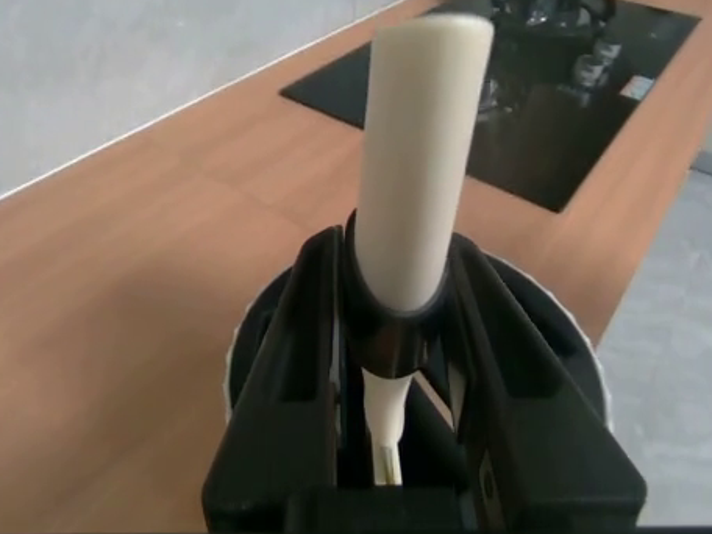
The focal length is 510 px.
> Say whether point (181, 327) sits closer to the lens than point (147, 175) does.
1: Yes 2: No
1: Yes
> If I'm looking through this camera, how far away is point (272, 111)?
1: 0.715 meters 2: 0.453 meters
1: 0.715 meters
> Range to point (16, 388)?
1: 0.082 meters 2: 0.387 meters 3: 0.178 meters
2: 0.387 meters
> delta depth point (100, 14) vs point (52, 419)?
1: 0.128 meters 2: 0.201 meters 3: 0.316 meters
2: 0.201 meters
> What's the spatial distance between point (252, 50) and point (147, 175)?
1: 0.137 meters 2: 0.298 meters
2: 0.298 meters
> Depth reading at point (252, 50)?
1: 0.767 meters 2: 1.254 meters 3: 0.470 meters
1: 0.767 meters
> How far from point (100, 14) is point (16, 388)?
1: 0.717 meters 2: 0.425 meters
2: 0.425 meters
